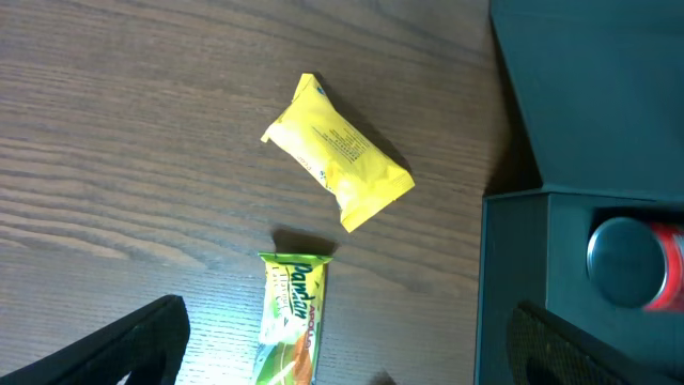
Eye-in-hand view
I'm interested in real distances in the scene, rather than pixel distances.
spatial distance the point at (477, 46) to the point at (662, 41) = 176 mm
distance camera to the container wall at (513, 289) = 245 mm
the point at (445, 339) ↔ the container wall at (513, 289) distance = 76 mm
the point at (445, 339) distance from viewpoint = 285 mm
